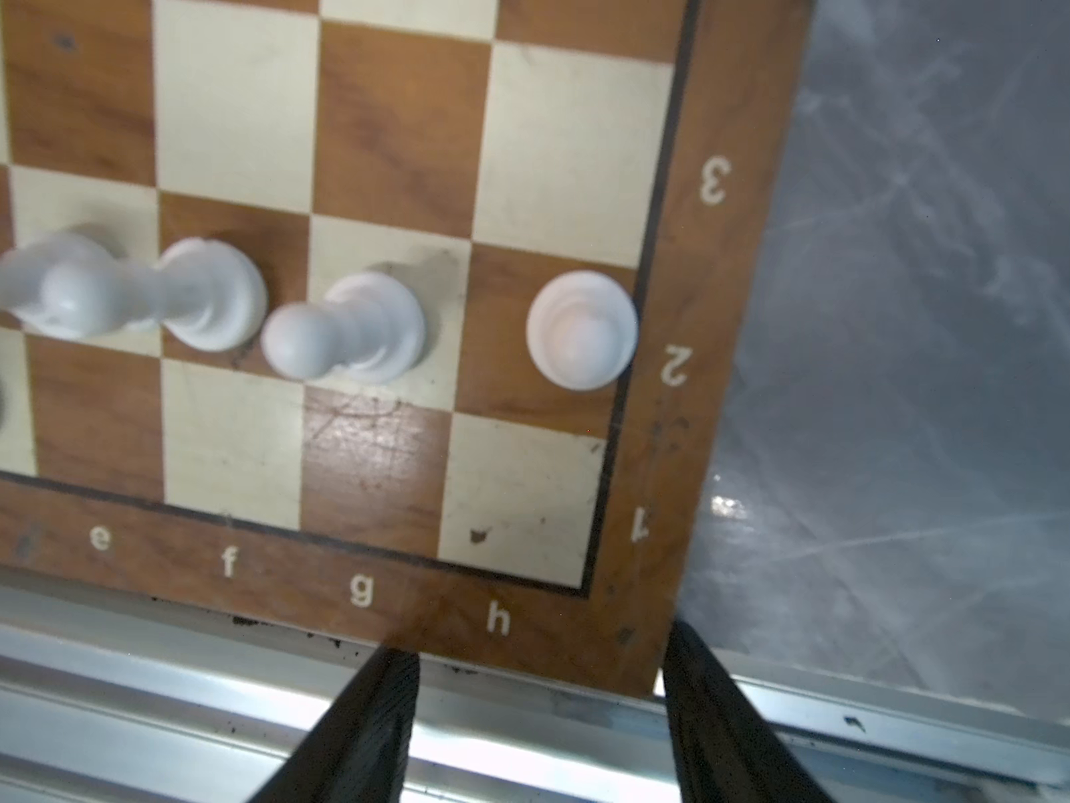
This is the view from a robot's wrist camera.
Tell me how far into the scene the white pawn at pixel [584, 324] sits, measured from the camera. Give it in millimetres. 63 millimetres.
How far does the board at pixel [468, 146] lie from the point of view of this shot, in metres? 0.069 metres.
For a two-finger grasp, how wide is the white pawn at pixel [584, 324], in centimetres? 1.7 centimetres.
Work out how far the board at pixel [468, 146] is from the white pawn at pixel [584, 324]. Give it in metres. 0.032 metres.
